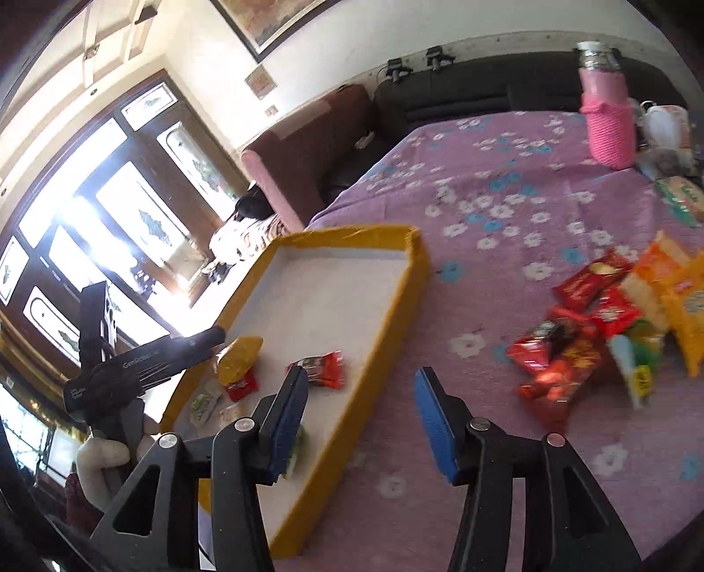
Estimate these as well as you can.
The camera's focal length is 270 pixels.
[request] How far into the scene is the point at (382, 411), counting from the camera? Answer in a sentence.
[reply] In camera coordinates, the point at (382, 411) has a depth of 19.8 cm.
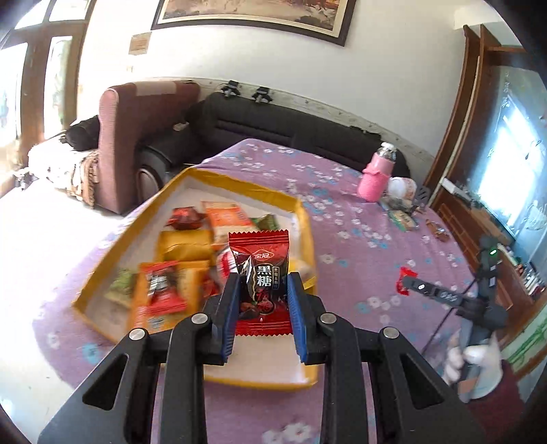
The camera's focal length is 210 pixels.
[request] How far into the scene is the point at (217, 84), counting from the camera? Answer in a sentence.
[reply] In camera coordinates, the point at (217, 84) has a depth of 157.0 cm.
